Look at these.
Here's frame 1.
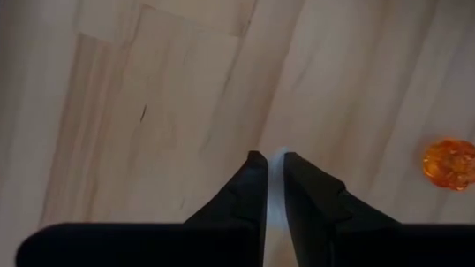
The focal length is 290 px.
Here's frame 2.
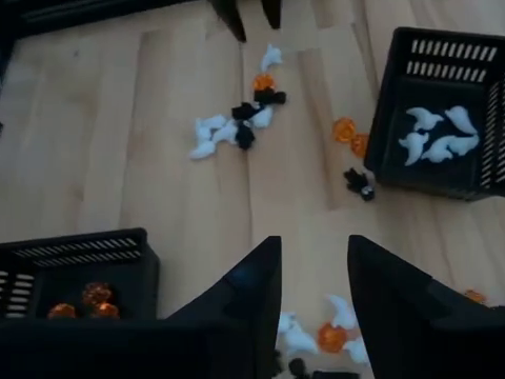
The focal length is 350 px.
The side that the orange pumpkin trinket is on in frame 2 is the right.
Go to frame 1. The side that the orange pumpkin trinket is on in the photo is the right.
